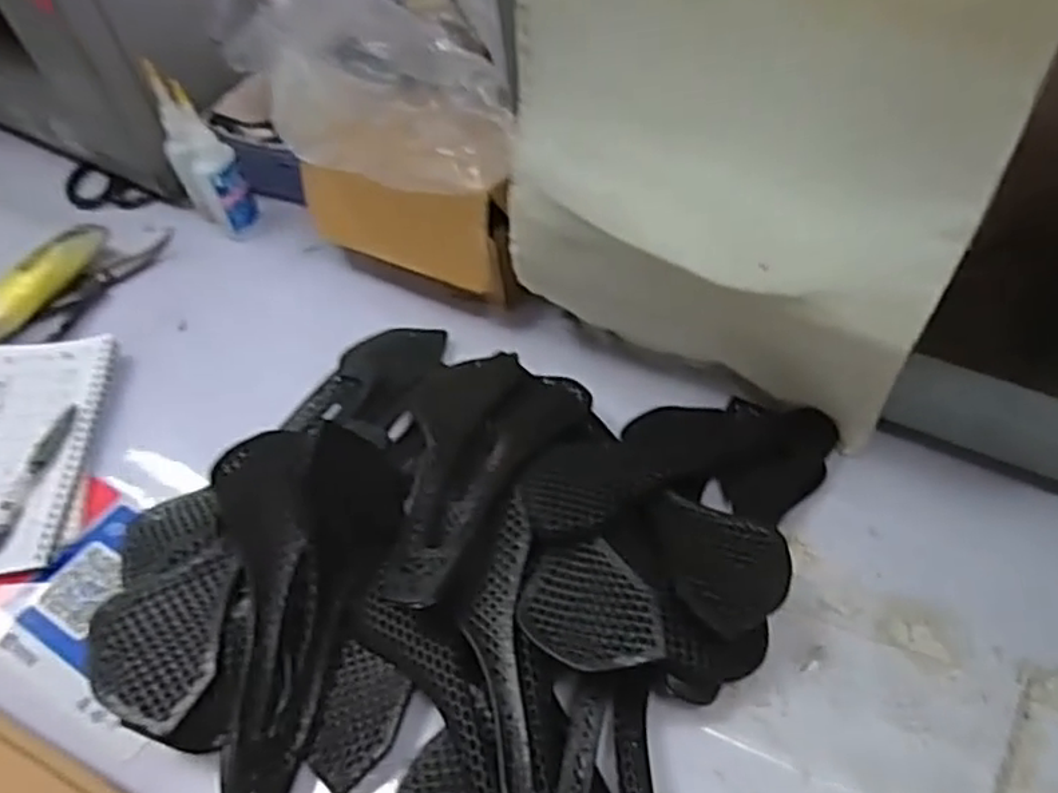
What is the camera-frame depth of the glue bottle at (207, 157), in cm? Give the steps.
Edges: (144, 60), (240, 234)
Physical size parallel to the image plane ≈ 17.7 cm
Apparent size = sqrt((240 - 144)^2 + (234 - 60)^2) = 199 px
Focal length ≈ 790 px
Distance = focal length * physical size / apparent size = 790 * 17.7 / 199 = 70.3 cm
